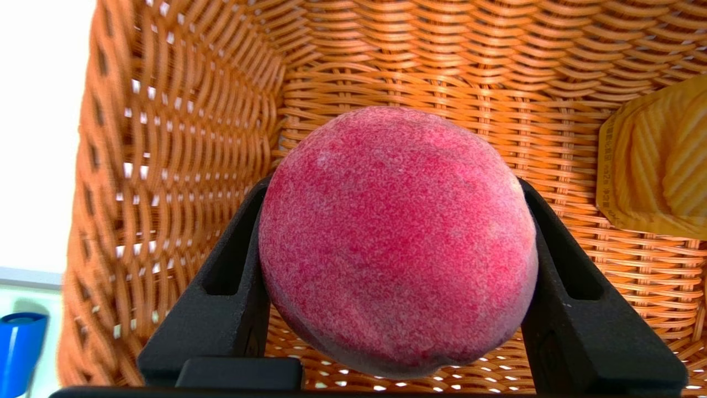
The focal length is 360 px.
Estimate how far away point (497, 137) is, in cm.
18.2
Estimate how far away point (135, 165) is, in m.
0.108
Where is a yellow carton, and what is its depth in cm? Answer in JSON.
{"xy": [658, 177], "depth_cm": 13.9}
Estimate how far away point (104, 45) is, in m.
0.097
